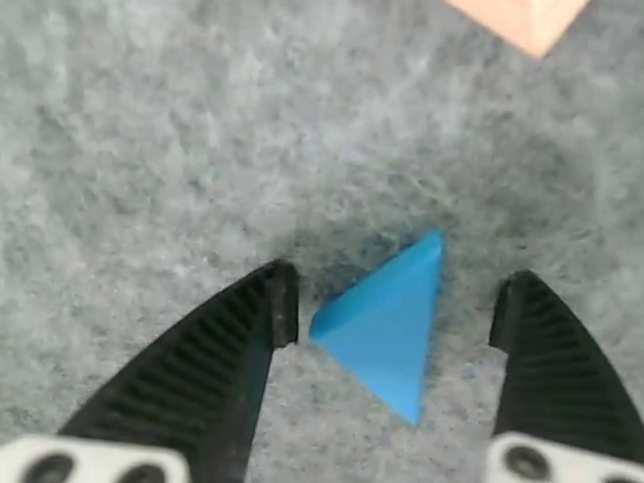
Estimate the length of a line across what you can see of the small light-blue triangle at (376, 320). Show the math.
Actual size ≈ 2.6 cm
Edges: (316, 312), (430, 328)
Size in the image = √((430 − 316)² + (328 − 312)²) = 115 px
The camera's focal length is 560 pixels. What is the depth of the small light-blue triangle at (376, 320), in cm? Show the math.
Depth = focal length × actual size ÷ size in the image = 560 × 2.6 ÷ 115 = 12.7 cm
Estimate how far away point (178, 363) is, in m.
0.093
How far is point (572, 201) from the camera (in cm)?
11.4
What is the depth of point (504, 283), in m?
0.122
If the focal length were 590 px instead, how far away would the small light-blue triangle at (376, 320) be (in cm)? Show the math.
Depth = focal length × actual size ÷ size in the image = 590 × 2.6 ÷ 115 = 13.3 cm
